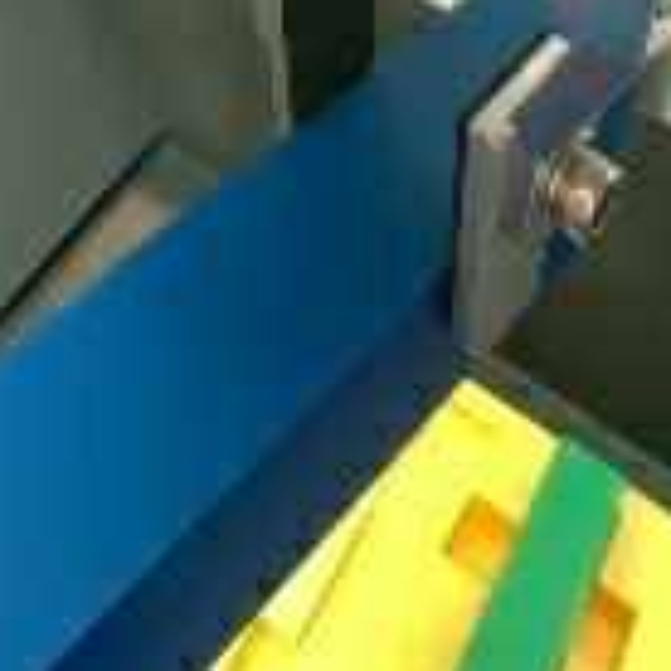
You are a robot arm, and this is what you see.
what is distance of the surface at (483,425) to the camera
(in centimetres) Around 42.1 centimetres.
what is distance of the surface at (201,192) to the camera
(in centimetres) Around 58.3 centimetres.
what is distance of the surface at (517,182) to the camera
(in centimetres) Around 12.0 centimetres.
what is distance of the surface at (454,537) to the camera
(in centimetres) Around 40.7 centimetres.
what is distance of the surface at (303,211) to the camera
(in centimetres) Around 14.4 centimetres.
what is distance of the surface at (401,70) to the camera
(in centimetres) Around 16.8 centimetres.
